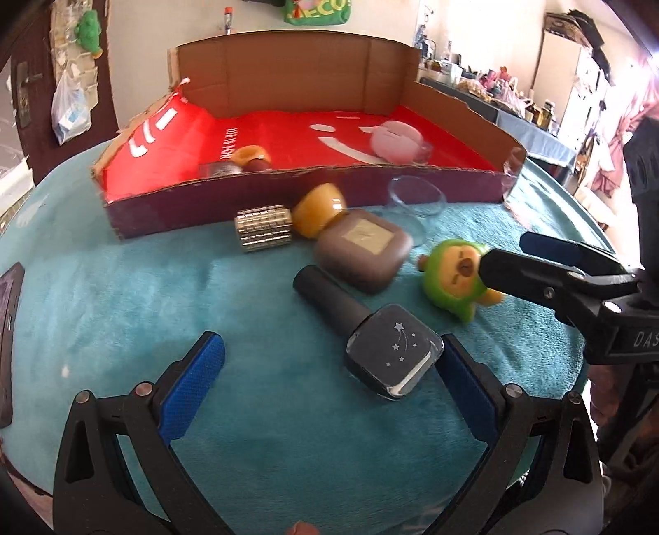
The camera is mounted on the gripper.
The spot at pixel (474, 190) or the spot at pixel (144, 220), farther from camera? -> the spot at pixel (474, 190)
The spot at pixel (326, 373): less than 30 cm from camera? Answer yes or no. -> yes
Find the distance between the spot at pixel (354, 87) and the camera. (Unit: centimeters) -> 32.8 cm
Which object has the greater depth, the spot at pixel (336, 67) or the spot at pixel (432, 261)? -> the spot at pixel (336, 67)
The spot at pixel (491, 81) — depth (centimeters)? -> 111.4 cm
Any idea how far the spot at pixel (432, 261) is from the spot at pixel (336, 67) (centimeters)? -> 34.0 cm
